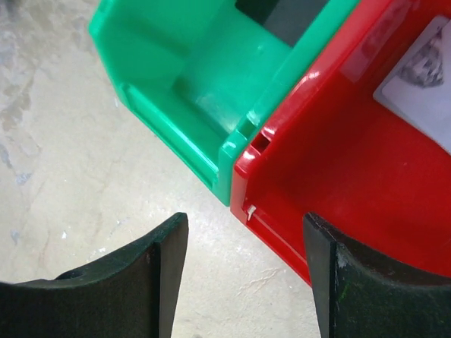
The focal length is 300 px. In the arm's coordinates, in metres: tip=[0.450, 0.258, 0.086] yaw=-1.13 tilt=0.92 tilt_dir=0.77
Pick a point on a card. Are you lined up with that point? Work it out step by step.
Card: at (433, 89)
Going straight down, the gripper lands at: (263, 211)
Gap right in the image: about 0.090 m
Gap up in the image: about 0.069 m
Image right, in the arm's axes = (cos(yaw), sin(yaw)) = (cos(-1.13), sin(-1.13)) = (0.427, -0.904)
Image up, in the arm's axes = (-sin(yaw), cos(yaw)) = (0.904, 0.427)
Move = gap right * image right + gap up * image up = 0.090 * (0.427, -0.904) + 0.069 * (0.904, 0.427) = (0.101, -0.052) m
Target = tip + move = (0.450, 0.258) + (0.101, -0.052) = (0.551, 0.206) m
Length of the move = sqrt(0.101^2 + (-0.052)^2) = 0.114 m
Lined up (within 0.02 m)? 0.114 >= 0.02, so no
